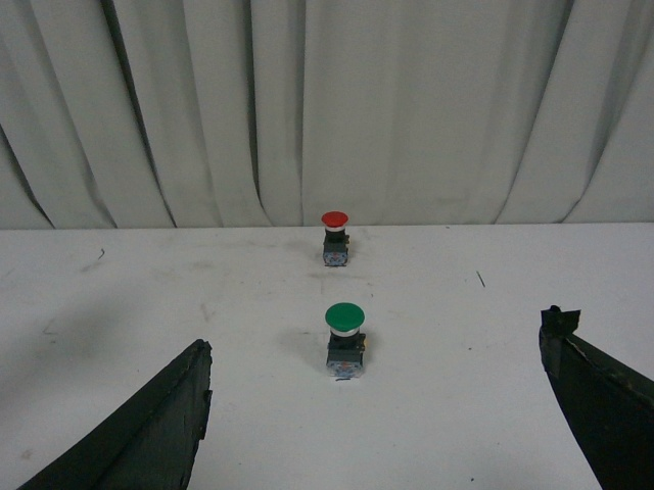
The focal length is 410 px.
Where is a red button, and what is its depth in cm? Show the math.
Position in the image: (334, 218)
Endpoints: (322, 219), (347, 219)
Apparent size = 347 − 322 = 25 px
Actual size ≈ 3.6 cm
Depth = focal length × actual size ÷ apparent size = 410 × 3.6 ÷ 25 = 59.0 cm
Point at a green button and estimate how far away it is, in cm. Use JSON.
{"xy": [343, 316], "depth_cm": 39.5}
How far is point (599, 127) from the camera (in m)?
0.596
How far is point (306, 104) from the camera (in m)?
0.572
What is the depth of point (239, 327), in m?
0.498
